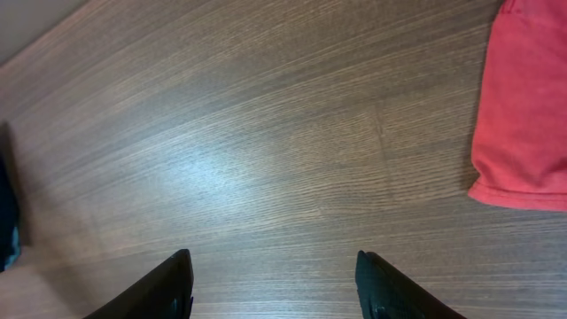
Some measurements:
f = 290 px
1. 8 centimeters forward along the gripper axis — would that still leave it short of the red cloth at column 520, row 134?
Yep
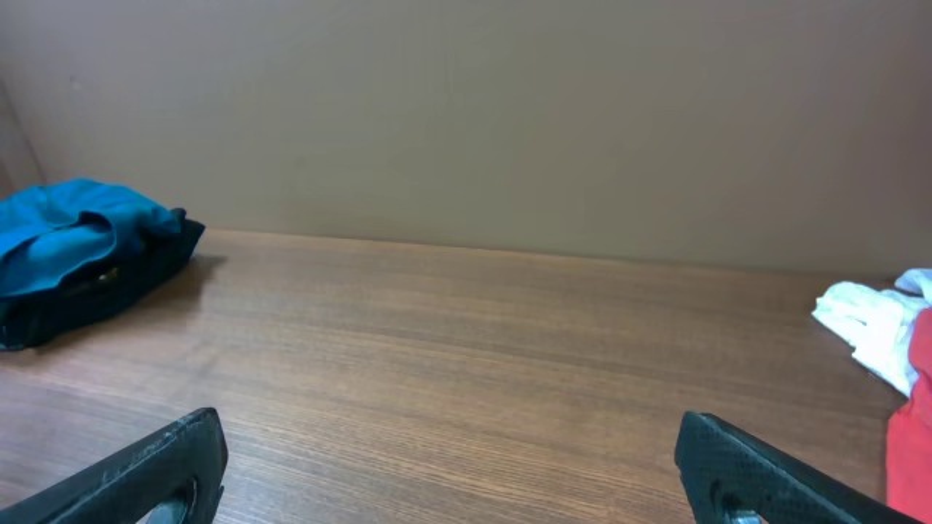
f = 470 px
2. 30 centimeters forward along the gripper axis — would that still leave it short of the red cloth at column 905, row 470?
Nope
